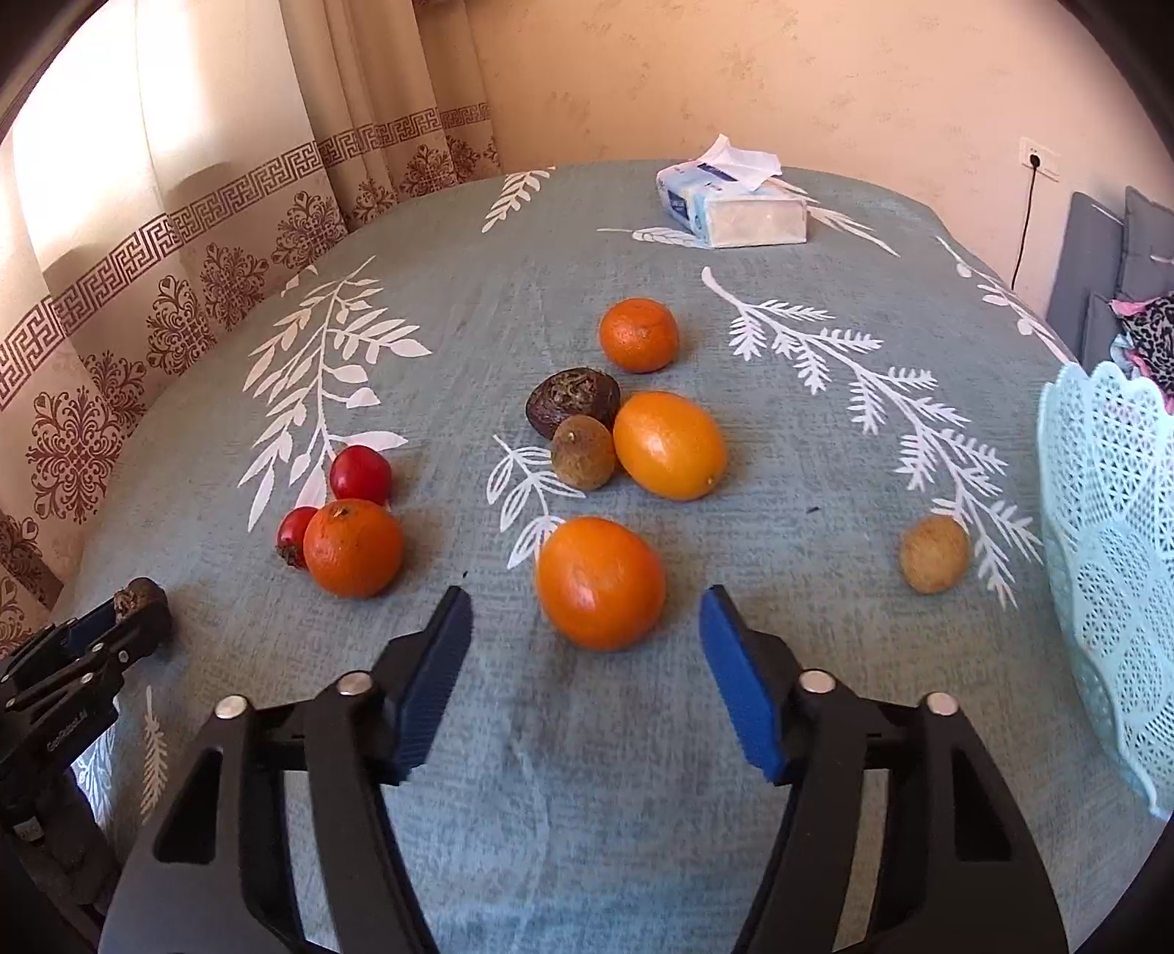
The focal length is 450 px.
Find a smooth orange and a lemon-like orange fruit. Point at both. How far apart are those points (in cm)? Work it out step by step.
Smooth orange: at (596, 577), depth ≈ 12.1 cm
Lemon-like orange fruit: at (637, 329), depth ≈ 20.3 cm
Offset in the image plane ≈ 10.0 cm
Depth offset = 20.3 - 12.1 = 8.2 cm
Distance = √(offset in the image plane² + depth offset²) = √(10.0² + 8.2²) = 12.9 cm
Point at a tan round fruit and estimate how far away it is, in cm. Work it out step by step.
Position in the image: (580, 448)
Opposite edges: (583, 415), (583, 490)
Span in pixels = 490 - 415 = 75 px
Real span ≈ 2.8 cm
Depth = focal length × real span / span in pixels = 450 × 2.8 / 75 = 16.8 cm
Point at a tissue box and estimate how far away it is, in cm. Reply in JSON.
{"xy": [727, 213], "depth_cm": 28.8}
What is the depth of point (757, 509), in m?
0.160
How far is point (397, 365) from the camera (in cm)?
26.4
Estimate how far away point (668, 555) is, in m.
0.153
